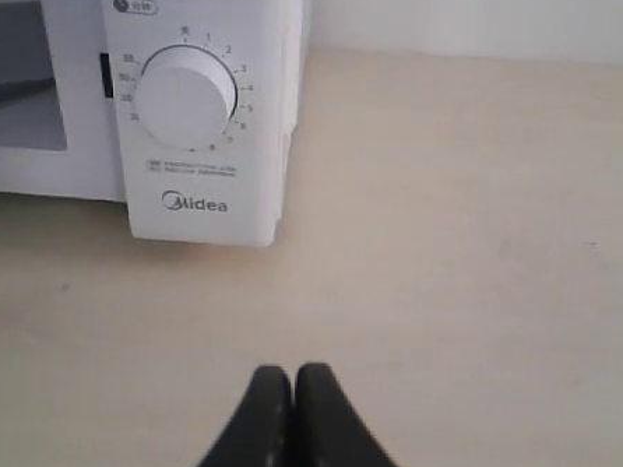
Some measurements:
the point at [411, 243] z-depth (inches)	16.6
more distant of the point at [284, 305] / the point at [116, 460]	point at [284, 305]
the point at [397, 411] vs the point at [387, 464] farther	point at [397, 411]
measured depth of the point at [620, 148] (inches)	20.9
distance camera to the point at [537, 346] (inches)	14.1
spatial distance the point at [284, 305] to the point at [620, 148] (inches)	12.3
